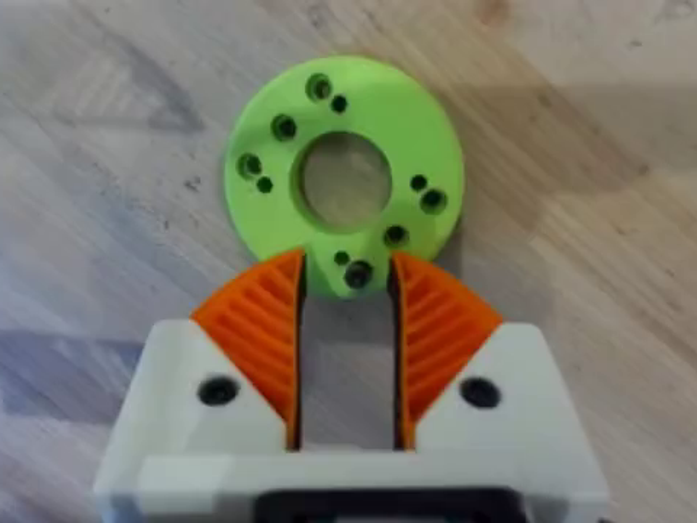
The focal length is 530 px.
Looking at pixel (558, 451) and pixel (658, 259), the one further back is pixel (658, 259).
Along the camera's viewing axis, pixel (610, 166) is 8 inches out.
Comparing how far pixel (32, 288) and pixel (654, 179) are from the camera, the farther is pixel (32, 288).
The z-distance from the camera to pixel (651, 192) is 8 inches.
Relative to the camera, pixel (26, 391) sits at a depth of 9 inches.
The segment joining pixel (651, 192) and pixel (558, 451) has a length of 5 inches.
